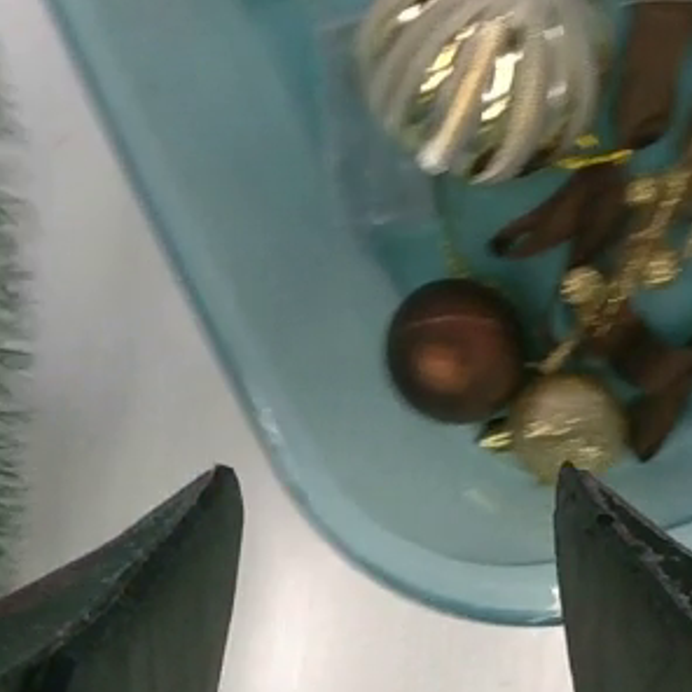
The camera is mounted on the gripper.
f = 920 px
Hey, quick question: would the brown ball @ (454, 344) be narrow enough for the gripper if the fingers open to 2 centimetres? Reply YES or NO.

NO

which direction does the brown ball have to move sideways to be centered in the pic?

left

